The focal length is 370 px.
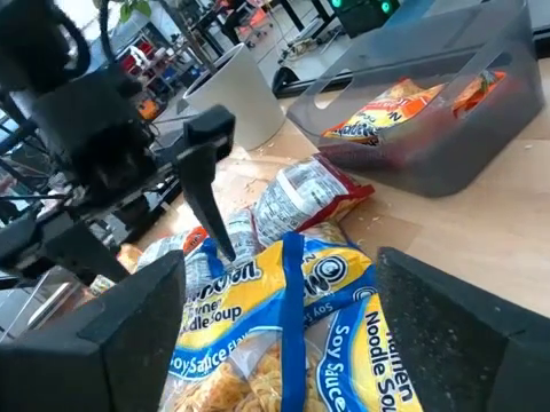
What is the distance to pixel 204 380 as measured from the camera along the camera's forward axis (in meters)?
0.214

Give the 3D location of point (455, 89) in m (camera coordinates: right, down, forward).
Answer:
(0.120, -0.078, 0.258)

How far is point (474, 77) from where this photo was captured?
10.19 inches

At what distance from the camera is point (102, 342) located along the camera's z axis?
0.058 m

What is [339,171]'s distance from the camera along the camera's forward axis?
0.378 metres

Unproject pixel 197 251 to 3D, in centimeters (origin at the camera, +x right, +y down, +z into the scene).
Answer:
(-7.2, 4.2, 34.0)

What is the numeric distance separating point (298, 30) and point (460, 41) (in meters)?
5.218

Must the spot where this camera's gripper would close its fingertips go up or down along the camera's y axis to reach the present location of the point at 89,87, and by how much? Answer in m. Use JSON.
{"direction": "up", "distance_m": 0.086}

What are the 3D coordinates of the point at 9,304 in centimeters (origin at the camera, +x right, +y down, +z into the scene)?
(-46.9, 17.5, 62.0)

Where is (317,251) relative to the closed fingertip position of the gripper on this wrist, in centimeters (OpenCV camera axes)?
(2.8, 1.4, 16.0)

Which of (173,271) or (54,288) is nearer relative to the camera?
(173,271)

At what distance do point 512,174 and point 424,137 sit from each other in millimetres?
67

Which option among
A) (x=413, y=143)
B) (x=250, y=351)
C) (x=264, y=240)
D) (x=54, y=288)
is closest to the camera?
(x=250, y=351)

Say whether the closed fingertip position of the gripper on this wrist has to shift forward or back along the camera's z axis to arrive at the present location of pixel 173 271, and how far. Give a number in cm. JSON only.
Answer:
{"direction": "back", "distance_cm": 2.0}

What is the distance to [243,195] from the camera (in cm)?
54.6

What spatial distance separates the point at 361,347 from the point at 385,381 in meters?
0.025

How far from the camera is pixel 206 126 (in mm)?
255

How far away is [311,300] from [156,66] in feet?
16.114

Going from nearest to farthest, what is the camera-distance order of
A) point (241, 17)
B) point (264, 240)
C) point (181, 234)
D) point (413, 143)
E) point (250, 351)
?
point (250, 351), point (413, 143), point (264, 240), point (181, 234), point (241, 17)

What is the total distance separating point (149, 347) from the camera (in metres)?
0.077

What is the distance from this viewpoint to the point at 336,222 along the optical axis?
0.349 meters

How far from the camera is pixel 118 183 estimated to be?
0.795 ft

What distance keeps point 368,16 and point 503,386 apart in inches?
170.20

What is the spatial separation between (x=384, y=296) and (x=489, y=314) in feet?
0.116

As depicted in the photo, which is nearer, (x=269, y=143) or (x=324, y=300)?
(x=324, y=300)

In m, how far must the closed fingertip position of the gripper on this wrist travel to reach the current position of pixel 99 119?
0.161
